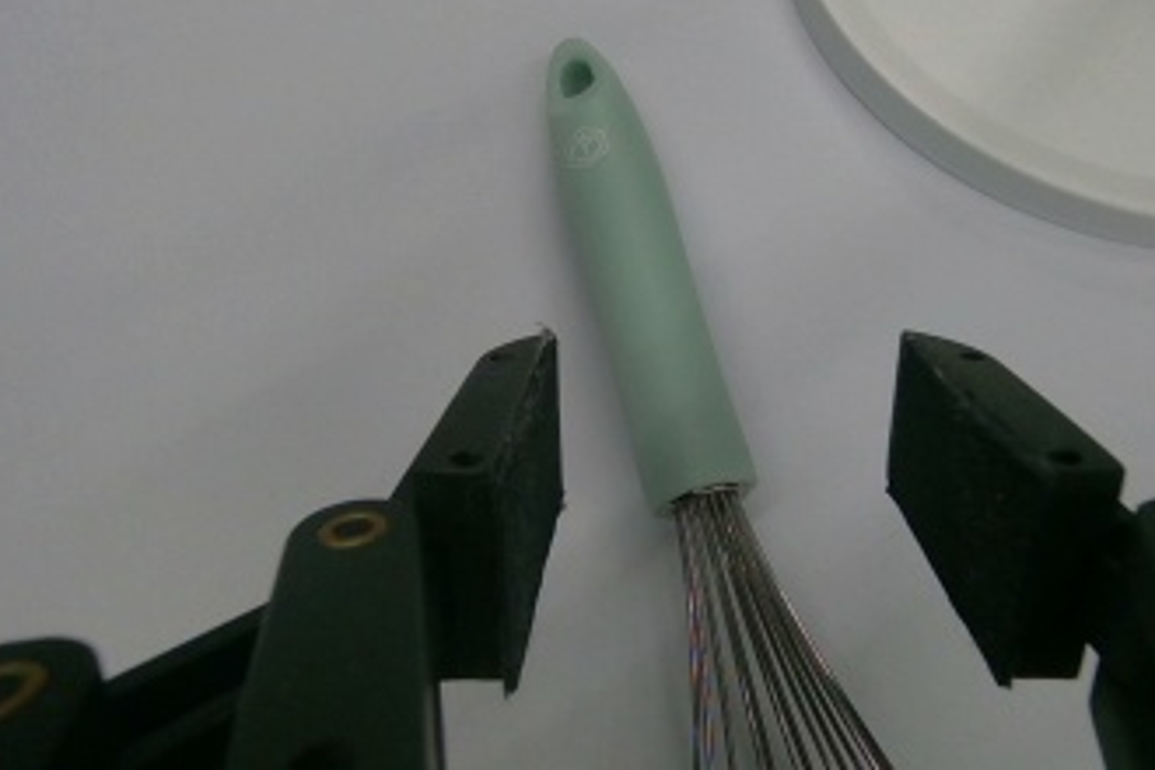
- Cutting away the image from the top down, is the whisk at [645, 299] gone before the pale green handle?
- Yes.
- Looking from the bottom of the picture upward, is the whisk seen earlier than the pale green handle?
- No.
